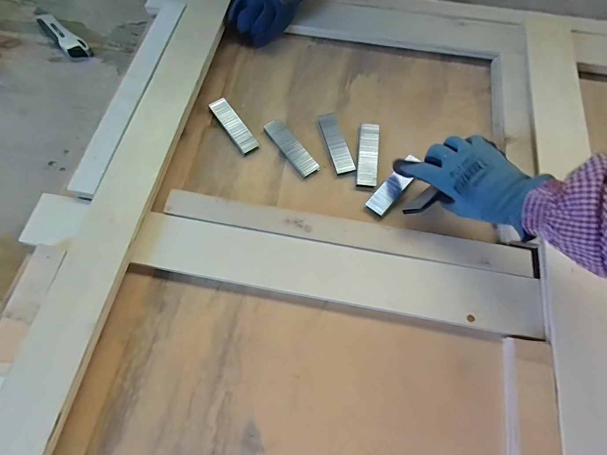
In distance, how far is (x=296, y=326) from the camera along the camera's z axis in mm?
394

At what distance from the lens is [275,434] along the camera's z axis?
354 mm

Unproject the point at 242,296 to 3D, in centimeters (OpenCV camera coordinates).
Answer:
(-7.5, 8.5, 41.0)

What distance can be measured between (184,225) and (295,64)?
1.073ft

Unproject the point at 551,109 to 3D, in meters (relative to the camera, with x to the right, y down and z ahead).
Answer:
(0.350, -0.166, 0.471)

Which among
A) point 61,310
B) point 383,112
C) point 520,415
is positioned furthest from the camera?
point 383,112

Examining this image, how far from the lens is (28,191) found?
1.592 feet

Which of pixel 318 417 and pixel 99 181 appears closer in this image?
pixel 318 417

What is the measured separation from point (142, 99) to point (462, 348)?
546 mm

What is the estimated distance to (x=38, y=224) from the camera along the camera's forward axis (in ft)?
1.39

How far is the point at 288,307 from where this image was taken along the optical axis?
40.2cm

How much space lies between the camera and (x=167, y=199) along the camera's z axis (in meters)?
0.44

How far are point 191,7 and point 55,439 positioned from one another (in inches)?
25.14

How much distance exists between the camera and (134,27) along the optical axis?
615mm

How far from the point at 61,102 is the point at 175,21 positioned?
0.754 ft

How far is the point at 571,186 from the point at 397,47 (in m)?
0.40

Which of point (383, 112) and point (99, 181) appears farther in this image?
point (383, 112)

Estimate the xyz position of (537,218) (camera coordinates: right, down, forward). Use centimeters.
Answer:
(22.9, -0.9, 32.6)

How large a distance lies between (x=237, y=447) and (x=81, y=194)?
362 millimetres

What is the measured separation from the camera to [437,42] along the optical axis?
1.859ft

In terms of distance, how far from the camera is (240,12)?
544 mm

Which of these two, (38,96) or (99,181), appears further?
(38,96)

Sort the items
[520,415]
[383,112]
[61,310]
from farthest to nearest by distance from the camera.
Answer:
[383,112] > [61,310] > [520,415]
